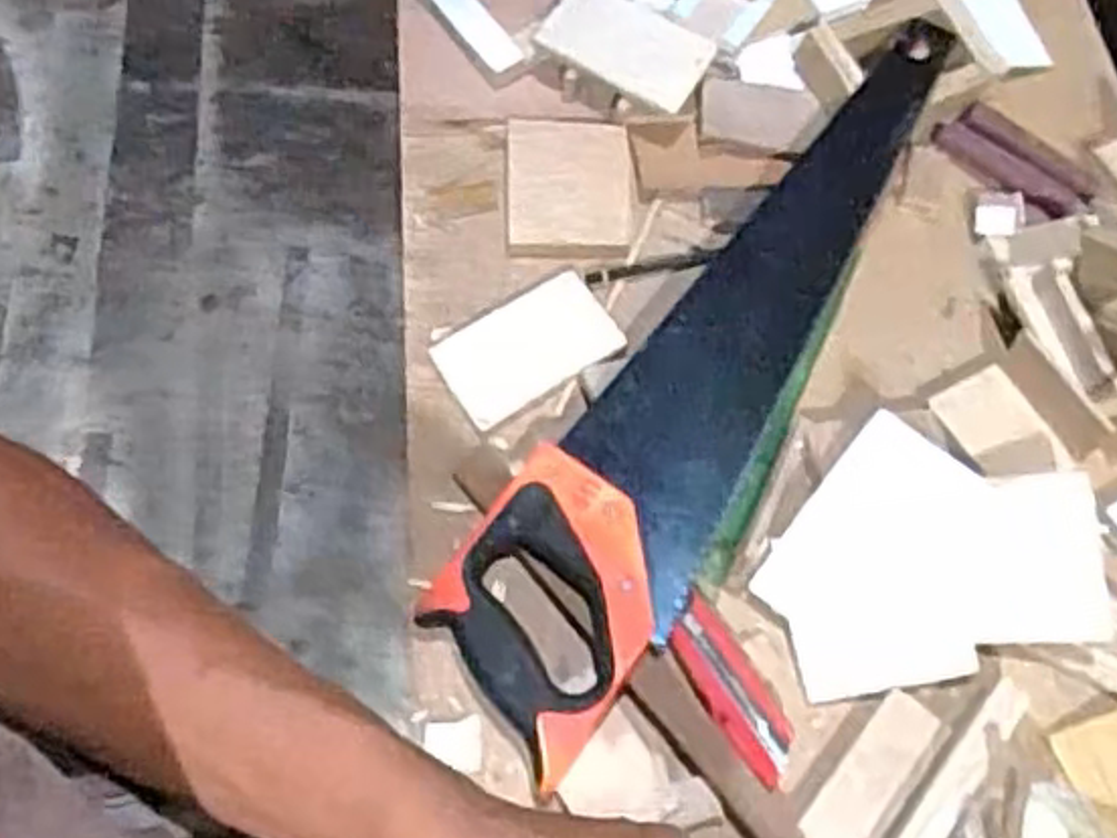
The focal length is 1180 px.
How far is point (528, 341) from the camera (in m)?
0.73
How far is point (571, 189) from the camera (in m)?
0.78
